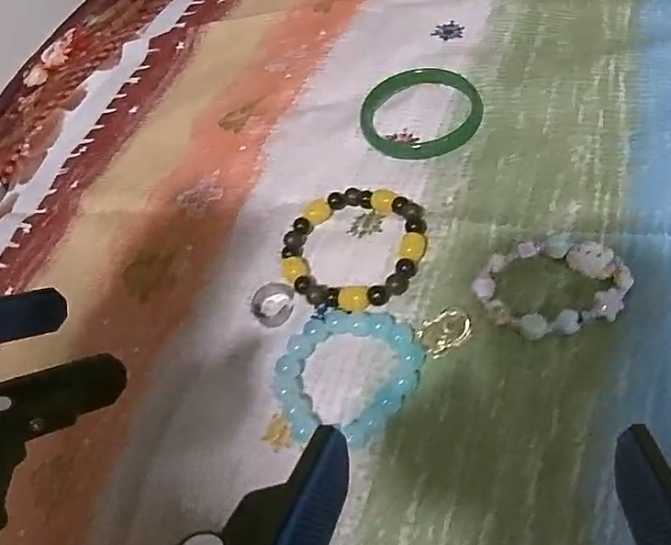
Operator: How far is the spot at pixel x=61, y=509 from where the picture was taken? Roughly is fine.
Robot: 26 cm.
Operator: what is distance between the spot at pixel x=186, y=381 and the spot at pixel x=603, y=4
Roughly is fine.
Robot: 37 cm.
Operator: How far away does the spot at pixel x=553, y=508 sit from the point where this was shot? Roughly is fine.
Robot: 18 cm.
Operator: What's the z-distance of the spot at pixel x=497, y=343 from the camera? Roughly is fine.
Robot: 23 cm.
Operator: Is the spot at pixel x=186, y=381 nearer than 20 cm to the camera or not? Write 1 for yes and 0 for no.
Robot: 0
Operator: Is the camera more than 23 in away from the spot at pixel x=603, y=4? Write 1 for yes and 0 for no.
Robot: 0
